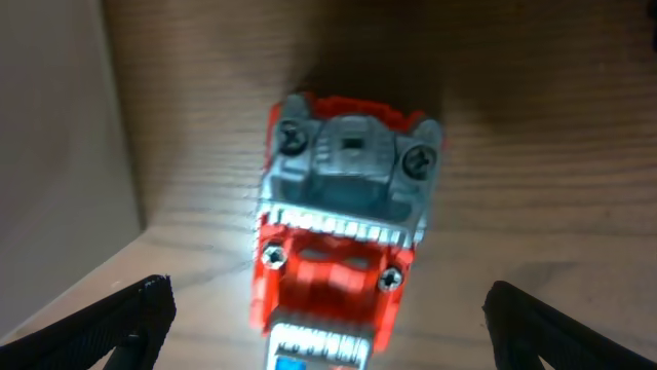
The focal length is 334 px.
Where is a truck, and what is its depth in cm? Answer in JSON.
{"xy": [344, 226], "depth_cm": 10.3}
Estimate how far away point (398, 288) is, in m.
0.116
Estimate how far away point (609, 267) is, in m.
0.165
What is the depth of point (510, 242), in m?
0.166
